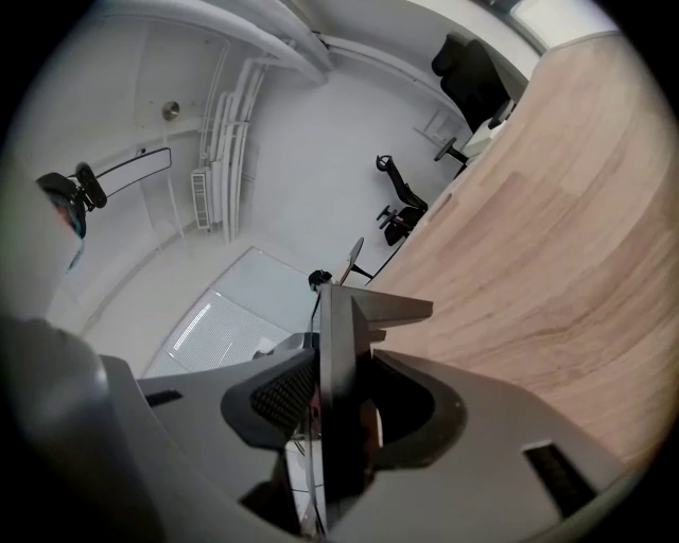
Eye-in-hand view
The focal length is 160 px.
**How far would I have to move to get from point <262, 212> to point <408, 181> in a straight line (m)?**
2.405 m.

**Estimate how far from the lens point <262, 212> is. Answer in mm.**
2604 mm.

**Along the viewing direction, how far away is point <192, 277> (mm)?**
1985 mm.

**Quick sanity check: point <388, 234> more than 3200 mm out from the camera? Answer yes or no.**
No.

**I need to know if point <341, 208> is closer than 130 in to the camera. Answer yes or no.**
Yes.

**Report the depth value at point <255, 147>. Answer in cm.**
192.3 cm.

